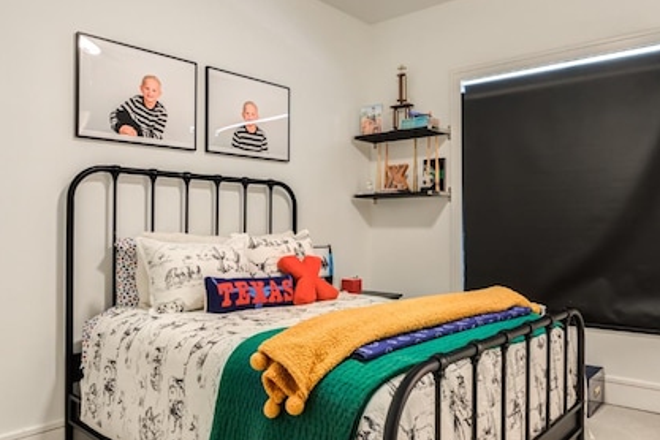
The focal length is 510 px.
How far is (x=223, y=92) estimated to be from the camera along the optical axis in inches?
127

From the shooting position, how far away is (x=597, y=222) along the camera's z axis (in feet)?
9.88

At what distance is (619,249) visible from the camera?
2.93m

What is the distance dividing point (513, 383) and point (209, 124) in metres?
2.28

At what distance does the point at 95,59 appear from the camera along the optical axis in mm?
2663

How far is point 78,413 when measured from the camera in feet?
8.11

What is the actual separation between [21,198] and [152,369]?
3.62ft

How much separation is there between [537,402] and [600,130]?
1.91 meters

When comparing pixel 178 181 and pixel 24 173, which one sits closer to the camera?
pixel 24 173

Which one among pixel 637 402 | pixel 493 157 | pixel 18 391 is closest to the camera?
pixel 18 391

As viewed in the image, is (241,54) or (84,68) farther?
(241,54)

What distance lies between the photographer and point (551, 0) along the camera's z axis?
129 inches

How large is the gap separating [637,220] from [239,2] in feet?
9.25

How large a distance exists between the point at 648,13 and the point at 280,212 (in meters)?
2.62

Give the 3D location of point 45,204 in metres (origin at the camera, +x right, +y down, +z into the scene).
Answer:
(-1.33, -0.07, 2.51)

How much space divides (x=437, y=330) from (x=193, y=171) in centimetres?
190

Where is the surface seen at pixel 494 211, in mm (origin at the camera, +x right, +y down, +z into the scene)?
(1164, -62, 3492)

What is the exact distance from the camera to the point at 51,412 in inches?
99.4

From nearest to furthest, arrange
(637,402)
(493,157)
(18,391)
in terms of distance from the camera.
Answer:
(18,391)
(637,402)
(493,157)

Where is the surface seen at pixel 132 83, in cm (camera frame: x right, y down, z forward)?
(-104, -73, 280)

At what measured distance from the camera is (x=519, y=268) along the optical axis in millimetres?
3369

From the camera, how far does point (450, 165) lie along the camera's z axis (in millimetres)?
3762
